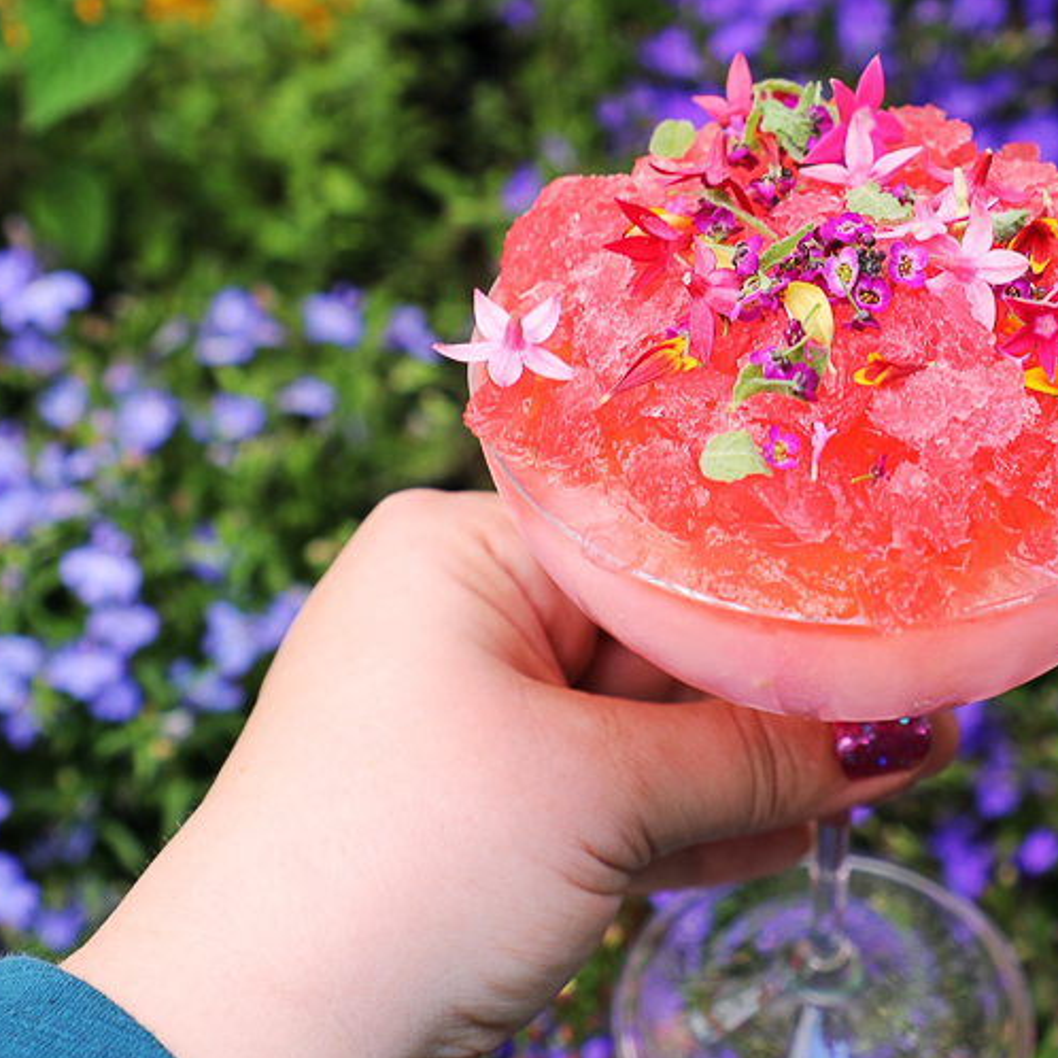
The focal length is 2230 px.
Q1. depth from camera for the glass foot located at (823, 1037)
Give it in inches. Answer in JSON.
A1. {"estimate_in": 14.2}

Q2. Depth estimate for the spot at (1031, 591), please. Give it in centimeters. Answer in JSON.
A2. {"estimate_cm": 23.6}

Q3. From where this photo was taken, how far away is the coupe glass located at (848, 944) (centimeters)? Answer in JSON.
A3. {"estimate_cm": 36.5}

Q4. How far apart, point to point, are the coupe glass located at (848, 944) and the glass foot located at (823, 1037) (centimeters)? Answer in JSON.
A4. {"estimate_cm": 1.5}

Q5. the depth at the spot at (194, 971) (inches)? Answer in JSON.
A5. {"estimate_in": 9.7}

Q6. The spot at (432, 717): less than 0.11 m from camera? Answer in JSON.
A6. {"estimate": false}

